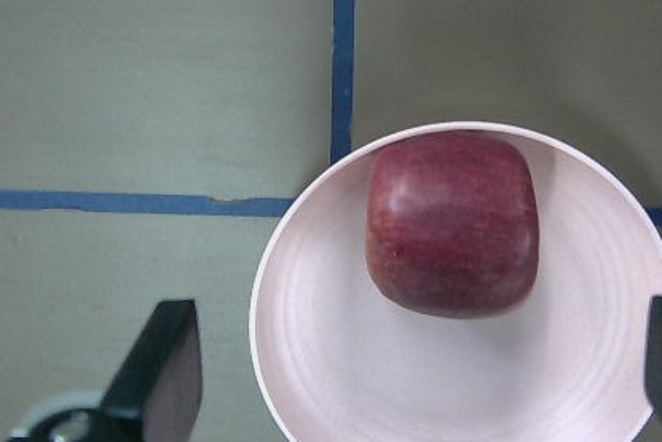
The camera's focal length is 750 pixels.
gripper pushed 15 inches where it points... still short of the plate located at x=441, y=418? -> No.
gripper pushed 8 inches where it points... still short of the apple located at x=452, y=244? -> No.
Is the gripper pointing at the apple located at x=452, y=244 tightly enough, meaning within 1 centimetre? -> No.
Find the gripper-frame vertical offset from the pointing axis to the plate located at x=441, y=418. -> The TCP, moving up or down in the gripper's frame to center on the plate located at x=441, y=418, needs to go 146 millimetres down.
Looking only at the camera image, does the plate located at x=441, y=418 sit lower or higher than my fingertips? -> The plate located at x=441, y=418 is lower in the camera image.
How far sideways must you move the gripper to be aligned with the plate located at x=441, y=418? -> Centering the tool tip on the plate located at x=441, y=418 calls for a sideways translation of 22 millimetres right.
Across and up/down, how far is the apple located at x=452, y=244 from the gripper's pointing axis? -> In the gripper's own frame, pointing the fingers straight at the apple located at x=452, y=244 calls for a shift of 17 millimetres right and 25 millimetres down.
